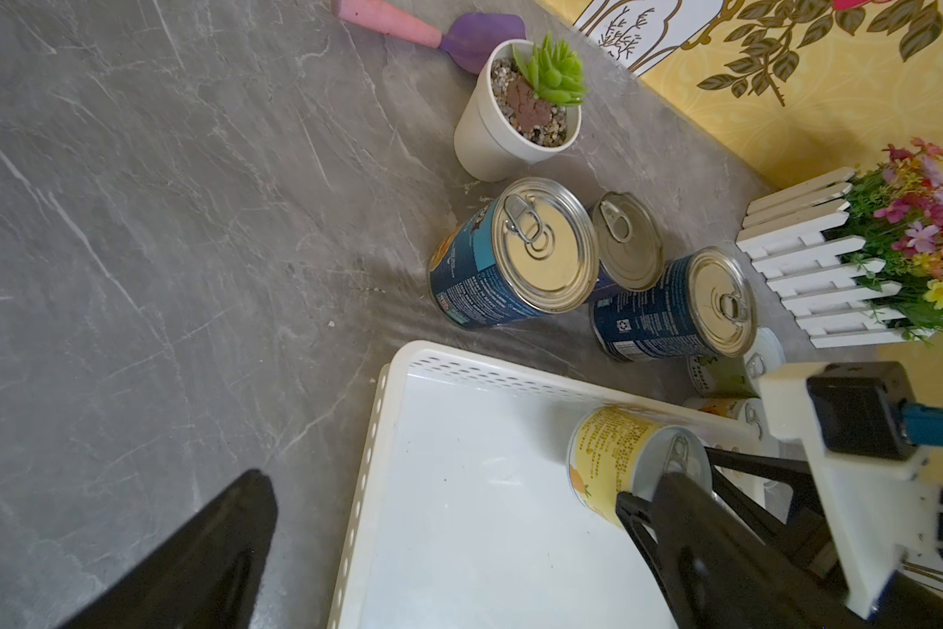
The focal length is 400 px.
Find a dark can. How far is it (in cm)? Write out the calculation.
Position in the image: (630, 246)
Edges: (625, 290), (628, 193)
Span in pixels = √((628 − 625)² + (290 − 193)²) = 97 px
Actual span ≈ 7.4 cm
Depth = focal length × actual span ÷ span in pixels = 400 × 7.4 ÷ 97 = 30.5 cm
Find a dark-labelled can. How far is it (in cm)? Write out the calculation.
Position in the image: (515, 264)
Edges: (500, 196), (523, 318)
Span in pixels = √((523 − 500)² + (318 − 196)²) = 124 px
Actual span ≈ 7.5 cm
Depth = focal length × actual span ÷ span in pixels = 400 × 7.5 ÷ 124 = 24.2 cm
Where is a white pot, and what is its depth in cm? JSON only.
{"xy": [495, 152], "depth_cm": 32.9}
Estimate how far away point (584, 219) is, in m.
0.281
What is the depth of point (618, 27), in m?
0.516
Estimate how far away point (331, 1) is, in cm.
35.8
